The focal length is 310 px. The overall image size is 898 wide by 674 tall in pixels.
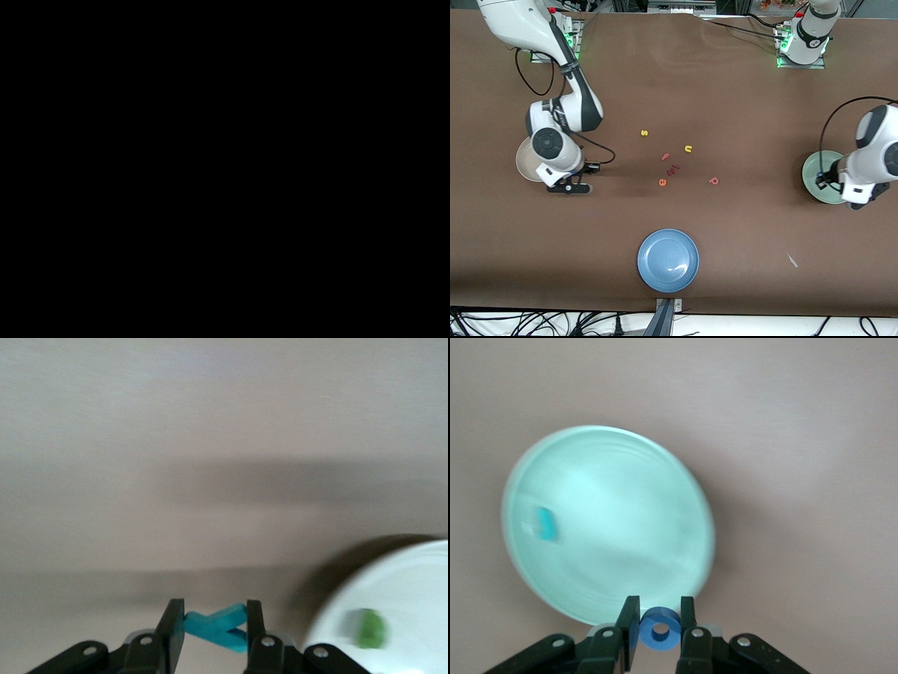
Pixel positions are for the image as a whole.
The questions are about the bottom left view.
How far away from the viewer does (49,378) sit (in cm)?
18.6

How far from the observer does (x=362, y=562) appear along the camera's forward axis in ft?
0.726

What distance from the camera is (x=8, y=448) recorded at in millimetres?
194

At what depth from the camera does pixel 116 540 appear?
21.1cm

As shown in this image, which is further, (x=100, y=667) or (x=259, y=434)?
(x=259, y=434)

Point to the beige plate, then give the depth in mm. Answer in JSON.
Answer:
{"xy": [423, 586], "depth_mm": 223}

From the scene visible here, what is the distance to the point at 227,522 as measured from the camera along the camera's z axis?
21.1 centimetres

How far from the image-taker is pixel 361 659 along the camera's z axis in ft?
0.778

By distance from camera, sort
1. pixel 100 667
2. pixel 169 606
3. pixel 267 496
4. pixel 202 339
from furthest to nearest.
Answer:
1. pixel 267 496
2. pixel 202 339
3. pixel 169 606
4. pixel 100 667

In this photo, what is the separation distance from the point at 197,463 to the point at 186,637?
13.2 cm

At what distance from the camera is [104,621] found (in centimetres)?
22.6

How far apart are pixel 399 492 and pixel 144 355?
0.630ft

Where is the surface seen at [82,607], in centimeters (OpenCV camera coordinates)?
(-10.2, 7.3, 22.3)

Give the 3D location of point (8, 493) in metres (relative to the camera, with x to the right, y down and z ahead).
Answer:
(-0.139, -0.008, 0.201)

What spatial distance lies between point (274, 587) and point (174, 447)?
0.123 metres

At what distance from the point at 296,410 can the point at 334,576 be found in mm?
123

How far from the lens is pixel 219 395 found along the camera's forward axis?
19.1cm

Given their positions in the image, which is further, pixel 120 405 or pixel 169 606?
pixel 120 405
